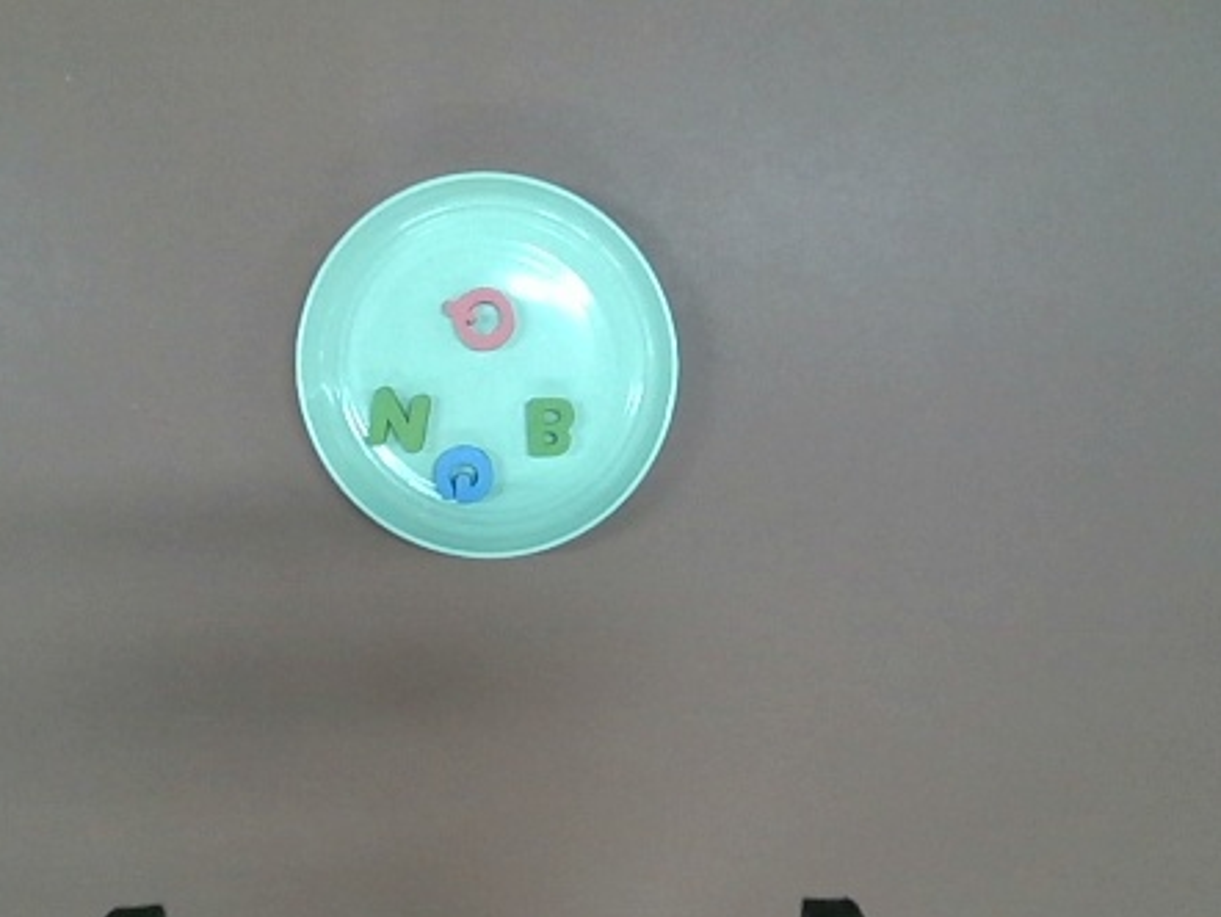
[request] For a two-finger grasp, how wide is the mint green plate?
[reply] ~19.7 cm
